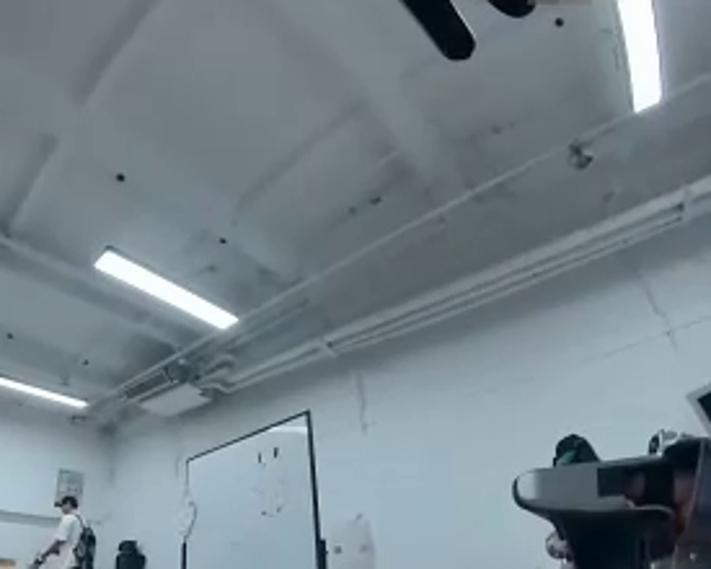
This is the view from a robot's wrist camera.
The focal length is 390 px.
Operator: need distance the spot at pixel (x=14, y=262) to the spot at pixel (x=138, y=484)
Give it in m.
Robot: 3.647 m
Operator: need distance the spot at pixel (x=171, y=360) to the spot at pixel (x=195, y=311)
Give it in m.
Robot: 1.102 m
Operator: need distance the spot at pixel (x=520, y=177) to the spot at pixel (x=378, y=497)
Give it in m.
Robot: 2.861 m
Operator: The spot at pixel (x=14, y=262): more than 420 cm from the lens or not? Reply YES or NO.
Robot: NO
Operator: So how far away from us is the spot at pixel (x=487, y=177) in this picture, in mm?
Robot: 3739 mm
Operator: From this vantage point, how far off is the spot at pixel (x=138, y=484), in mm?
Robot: 4365 mm
